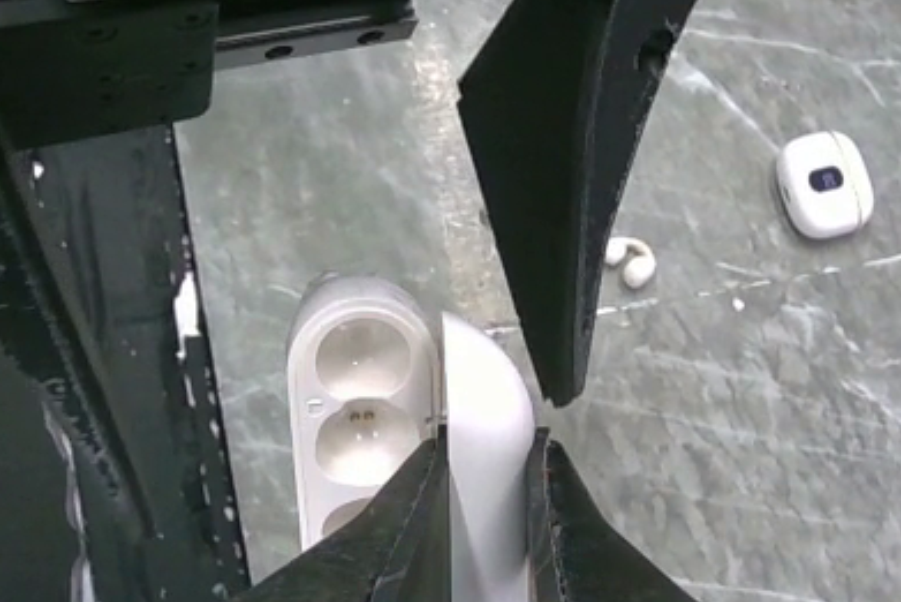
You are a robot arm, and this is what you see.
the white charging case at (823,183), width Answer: That'd be about 0.046m.
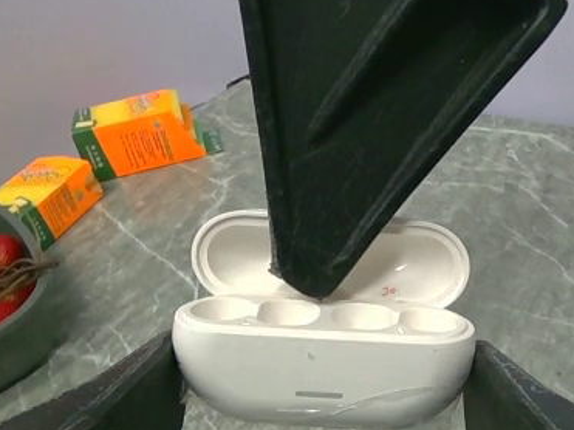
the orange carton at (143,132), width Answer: That'd be about 0.088m.
